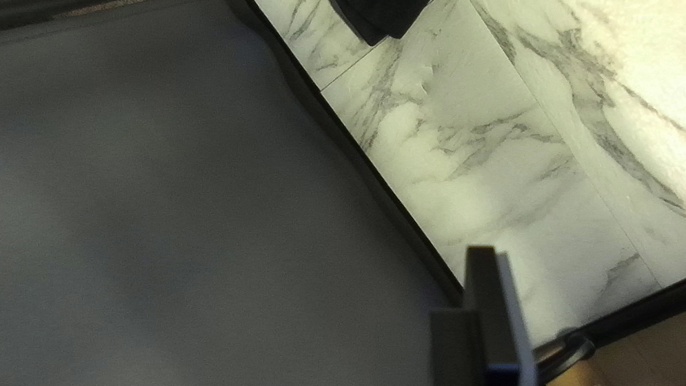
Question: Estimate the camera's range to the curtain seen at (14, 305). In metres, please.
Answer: 0.420 metres

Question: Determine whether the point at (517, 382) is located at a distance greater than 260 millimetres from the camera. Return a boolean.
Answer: false

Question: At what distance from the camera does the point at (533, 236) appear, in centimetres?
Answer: 65.3 centimetres

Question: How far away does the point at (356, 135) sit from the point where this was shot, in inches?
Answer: 27.1 inches

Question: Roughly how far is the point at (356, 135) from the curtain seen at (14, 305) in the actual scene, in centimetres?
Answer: 34.7 centimetres

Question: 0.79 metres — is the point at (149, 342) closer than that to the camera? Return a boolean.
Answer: true

